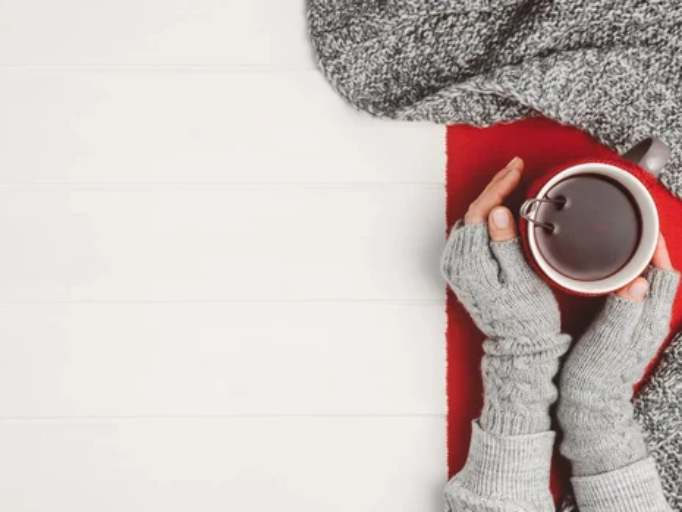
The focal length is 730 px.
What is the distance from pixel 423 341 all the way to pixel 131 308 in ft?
0.97

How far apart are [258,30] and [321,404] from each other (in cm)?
39

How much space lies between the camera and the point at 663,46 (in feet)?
2.27

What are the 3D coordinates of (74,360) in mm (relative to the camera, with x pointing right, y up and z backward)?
(-268, -105, -739)

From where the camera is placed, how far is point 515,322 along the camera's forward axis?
26.3 inches

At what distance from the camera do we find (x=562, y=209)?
593 mm

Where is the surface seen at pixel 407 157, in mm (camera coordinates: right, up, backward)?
(67, 100, -733)

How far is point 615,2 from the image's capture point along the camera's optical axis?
2.24 feet

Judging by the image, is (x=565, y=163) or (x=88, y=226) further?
(x=88, y=226)

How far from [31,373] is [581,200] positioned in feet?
1.82

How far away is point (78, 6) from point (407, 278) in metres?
0.44

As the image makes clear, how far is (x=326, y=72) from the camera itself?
723 millimetres

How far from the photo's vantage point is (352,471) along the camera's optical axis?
0.73m

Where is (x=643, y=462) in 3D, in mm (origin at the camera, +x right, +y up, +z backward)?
(284, -194, -679)

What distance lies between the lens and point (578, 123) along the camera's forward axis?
70 cm

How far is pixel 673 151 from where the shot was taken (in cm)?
70

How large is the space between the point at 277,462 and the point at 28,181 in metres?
0.38

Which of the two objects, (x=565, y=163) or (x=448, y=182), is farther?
(x=448, y=182)

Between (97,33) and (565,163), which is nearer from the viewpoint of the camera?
(565,163)

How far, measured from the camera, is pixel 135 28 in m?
0.74

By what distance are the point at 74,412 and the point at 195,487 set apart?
0.47 feet
